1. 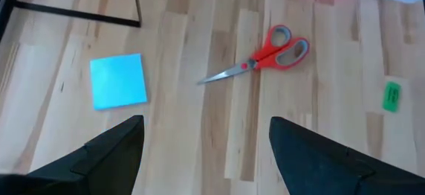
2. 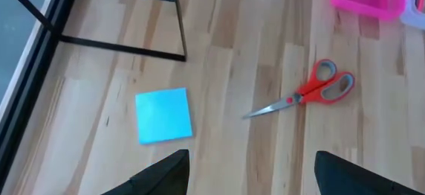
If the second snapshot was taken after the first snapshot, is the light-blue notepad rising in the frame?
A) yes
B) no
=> B
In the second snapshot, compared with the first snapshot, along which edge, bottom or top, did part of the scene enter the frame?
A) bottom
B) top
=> B
